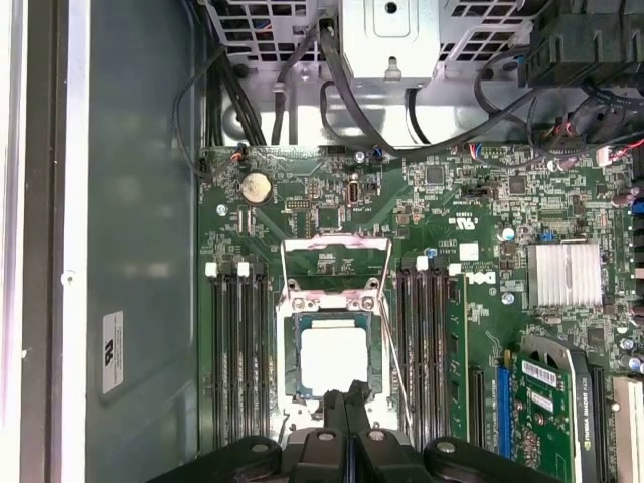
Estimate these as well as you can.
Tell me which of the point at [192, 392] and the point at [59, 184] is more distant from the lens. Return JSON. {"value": "point at [192, 392]"}
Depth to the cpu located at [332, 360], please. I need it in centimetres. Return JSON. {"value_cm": 26.2}
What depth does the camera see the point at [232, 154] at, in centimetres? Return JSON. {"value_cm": 25.5}
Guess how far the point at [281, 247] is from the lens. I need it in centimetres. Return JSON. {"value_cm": 26.7}
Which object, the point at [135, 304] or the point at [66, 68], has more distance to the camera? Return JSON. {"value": "point at [135, 304]"}
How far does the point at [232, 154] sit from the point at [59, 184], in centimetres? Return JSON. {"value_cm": 14.1}
